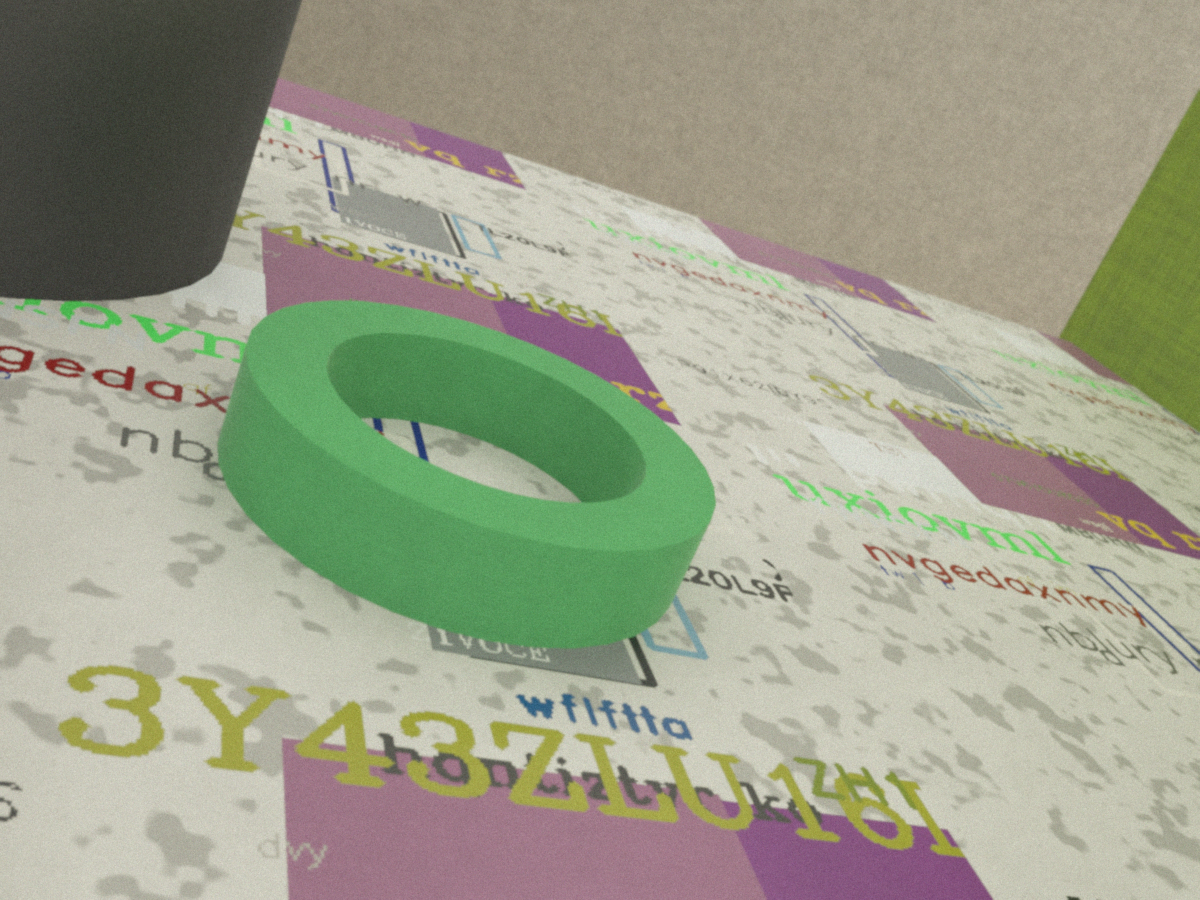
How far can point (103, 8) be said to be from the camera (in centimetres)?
27.2

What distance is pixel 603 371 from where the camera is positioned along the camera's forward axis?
411 millimetres

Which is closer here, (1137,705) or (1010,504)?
(1137,705)

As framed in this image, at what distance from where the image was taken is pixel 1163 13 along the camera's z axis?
2.66 metres

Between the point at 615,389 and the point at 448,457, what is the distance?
49mm

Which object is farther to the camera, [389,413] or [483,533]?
[389,413]

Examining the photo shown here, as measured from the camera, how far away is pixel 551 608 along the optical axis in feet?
0.80

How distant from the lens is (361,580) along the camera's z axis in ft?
0.78

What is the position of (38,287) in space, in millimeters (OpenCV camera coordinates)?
(-135, -39, 298)

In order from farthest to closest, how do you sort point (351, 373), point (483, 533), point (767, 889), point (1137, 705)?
point (1137, 705)
point (351, 373)
point (483, 533)
point (767, 889)

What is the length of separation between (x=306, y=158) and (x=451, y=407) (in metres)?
0.23

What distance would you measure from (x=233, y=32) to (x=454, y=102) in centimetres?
307.1

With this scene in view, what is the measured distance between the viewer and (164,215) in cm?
31.5

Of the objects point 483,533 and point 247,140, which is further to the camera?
point 247,140

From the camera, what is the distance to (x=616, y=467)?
304 mm

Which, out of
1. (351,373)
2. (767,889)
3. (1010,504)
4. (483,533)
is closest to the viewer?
(767,889)

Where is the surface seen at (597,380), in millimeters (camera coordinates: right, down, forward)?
(-1, -18, 327)

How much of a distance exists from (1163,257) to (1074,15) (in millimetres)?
2238

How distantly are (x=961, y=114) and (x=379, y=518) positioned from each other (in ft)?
9.41

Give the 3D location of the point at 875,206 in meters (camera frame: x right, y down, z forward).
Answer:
(0.659, -0.582, 2.964)

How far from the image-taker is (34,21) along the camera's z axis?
26.5 centimetres

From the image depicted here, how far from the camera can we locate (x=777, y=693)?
0.27m

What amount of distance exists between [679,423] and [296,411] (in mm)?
173
